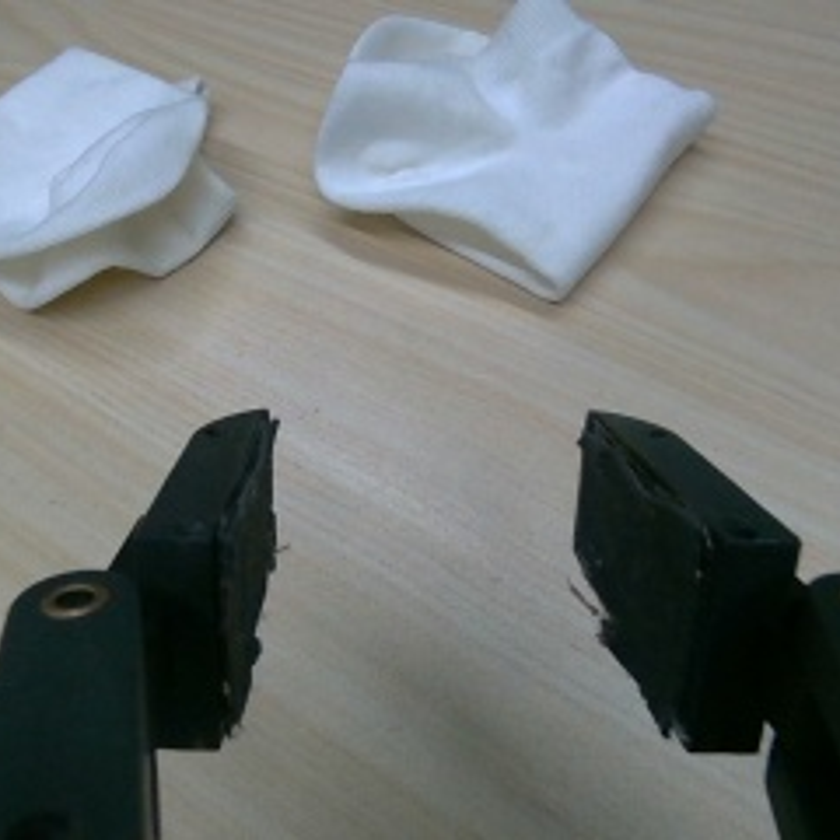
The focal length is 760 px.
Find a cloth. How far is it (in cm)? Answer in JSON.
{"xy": [505, 138], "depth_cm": 20.3}
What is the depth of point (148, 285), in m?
0.20
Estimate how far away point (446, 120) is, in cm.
20.1
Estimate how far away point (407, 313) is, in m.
0.19
